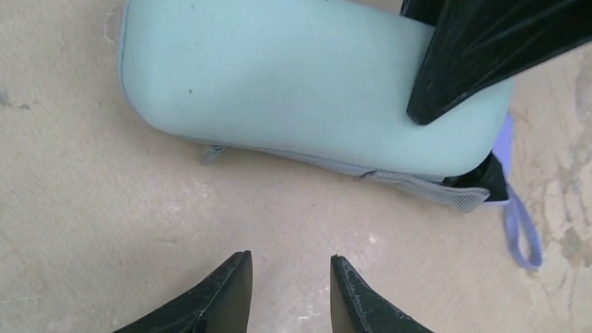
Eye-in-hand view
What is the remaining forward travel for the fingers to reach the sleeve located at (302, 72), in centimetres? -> 6.1 centimetres
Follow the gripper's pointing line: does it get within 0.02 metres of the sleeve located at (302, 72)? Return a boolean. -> false
